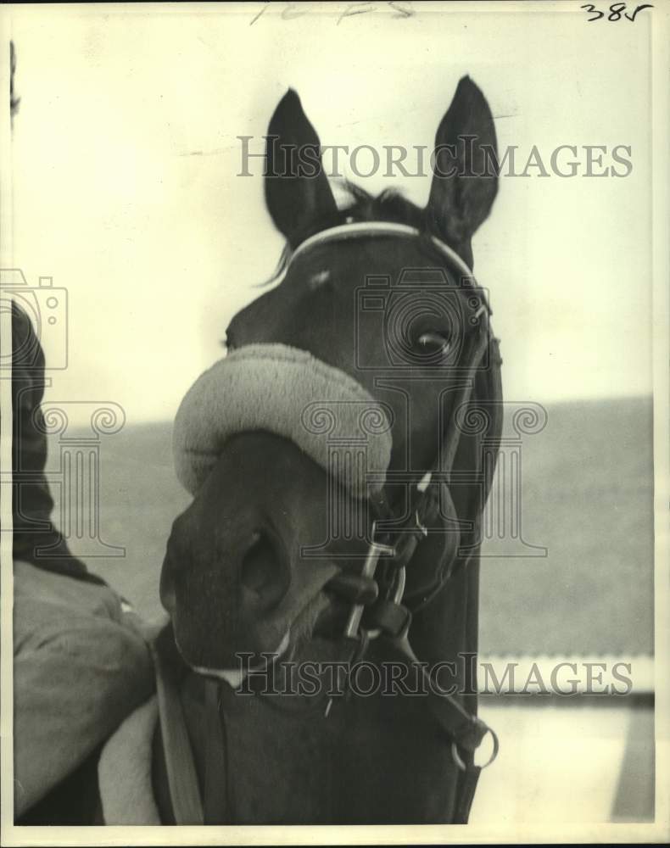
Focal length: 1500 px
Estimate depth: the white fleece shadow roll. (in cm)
153 centimetres.
